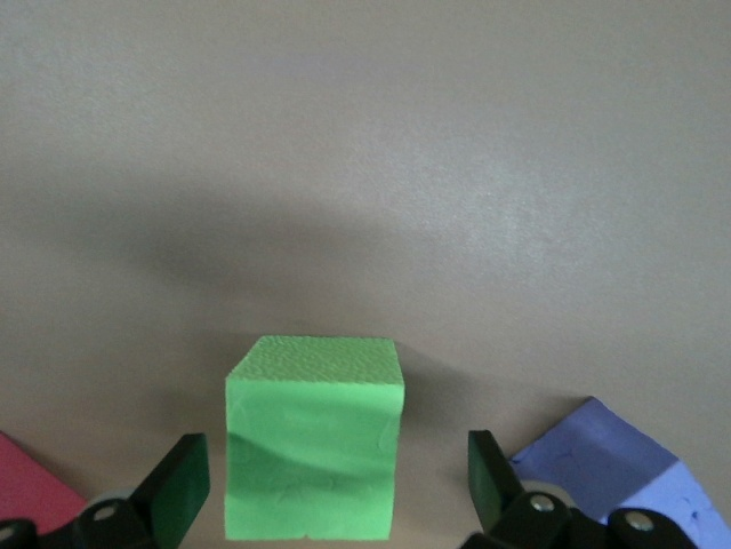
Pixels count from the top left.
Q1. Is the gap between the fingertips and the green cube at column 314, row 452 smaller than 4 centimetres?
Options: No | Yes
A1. Yes

